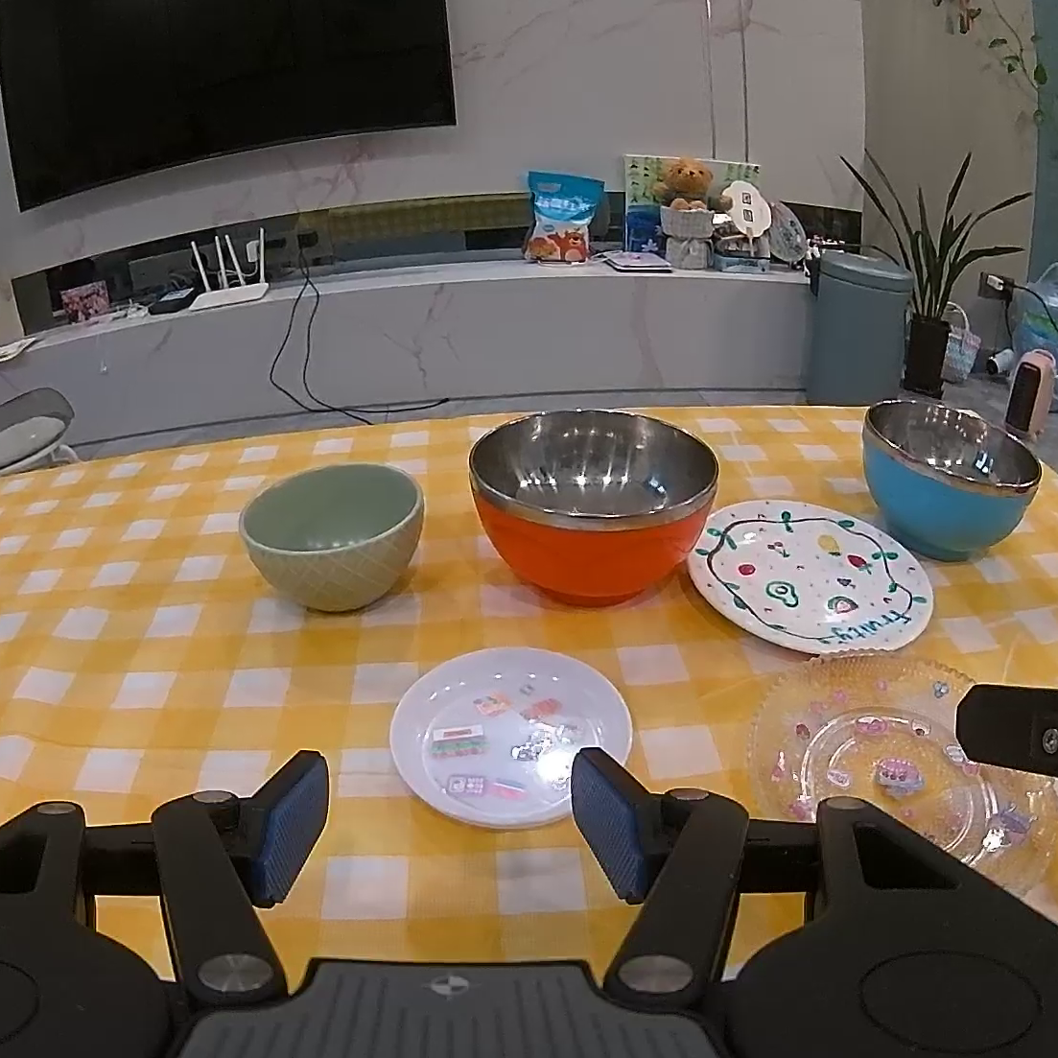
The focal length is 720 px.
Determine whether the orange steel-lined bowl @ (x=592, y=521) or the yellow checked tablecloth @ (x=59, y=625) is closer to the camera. the orange steel-lined bowl
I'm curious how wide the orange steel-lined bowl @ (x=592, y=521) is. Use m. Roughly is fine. 0.11 m
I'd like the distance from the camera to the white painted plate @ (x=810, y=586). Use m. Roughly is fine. 0.36 m
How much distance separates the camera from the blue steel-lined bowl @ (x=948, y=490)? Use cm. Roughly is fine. 33 cm
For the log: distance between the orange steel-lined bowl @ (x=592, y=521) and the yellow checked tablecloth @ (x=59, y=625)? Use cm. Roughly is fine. 31 cm
